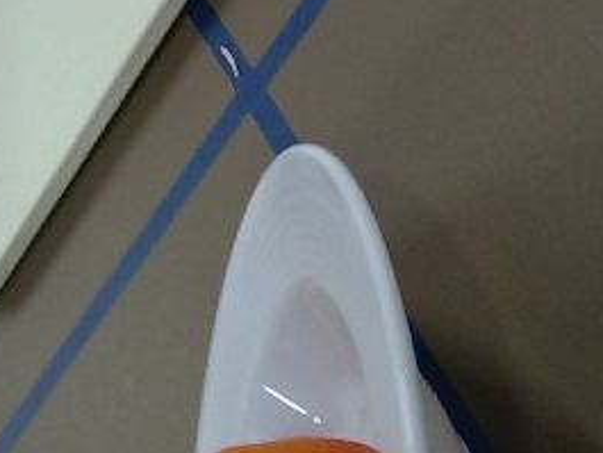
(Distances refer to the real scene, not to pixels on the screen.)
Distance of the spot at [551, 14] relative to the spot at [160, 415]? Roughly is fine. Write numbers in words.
Nineteen centimetres.
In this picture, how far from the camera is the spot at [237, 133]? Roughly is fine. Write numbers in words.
Thirty-four centimetres.
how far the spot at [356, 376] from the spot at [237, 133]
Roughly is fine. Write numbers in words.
Twelve centimetres.
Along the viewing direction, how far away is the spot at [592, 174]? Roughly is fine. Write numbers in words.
Twenty-five centimetres.
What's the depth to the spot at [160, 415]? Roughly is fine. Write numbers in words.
Thirty-six centimetres.
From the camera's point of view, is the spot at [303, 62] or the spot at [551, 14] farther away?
The spot at [303, 62].
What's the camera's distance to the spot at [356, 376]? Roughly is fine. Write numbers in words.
Twenty-five centimetres.
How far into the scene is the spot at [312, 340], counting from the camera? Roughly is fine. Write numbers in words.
Twenty-six centimetres.
